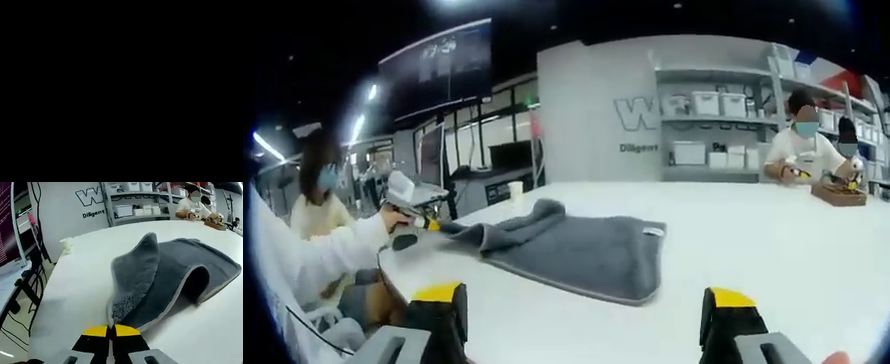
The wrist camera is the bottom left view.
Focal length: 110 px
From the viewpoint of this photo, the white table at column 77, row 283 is 30 centimetres away.
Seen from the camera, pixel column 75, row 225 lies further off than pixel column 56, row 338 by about 208 centimetres.
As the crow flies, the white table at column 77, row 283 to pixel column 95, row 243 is 37 centimetres.
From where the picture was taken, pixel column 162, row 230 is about 67 centimetres away.
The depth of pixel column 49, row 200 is 161 centimetres.
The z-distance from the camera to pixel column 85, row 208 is 211 centimetres.
